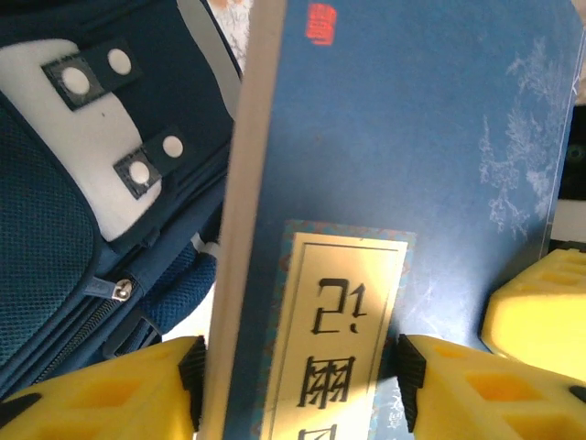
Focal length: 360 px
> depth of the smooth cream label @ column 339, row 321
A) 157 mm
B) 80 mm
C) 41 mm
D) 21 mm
B
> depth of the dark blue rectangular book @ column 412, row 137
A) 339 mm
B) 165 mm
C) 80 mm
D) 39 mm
C
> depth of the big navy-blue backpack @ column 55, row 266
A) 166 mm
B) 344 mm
A
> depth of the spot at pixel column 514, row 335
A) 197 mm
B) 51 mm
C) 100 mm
C
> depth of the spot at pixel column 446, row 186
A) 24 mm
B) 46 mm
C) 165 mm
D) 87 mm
D
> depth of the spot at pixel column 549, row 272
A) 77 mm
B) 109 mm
B
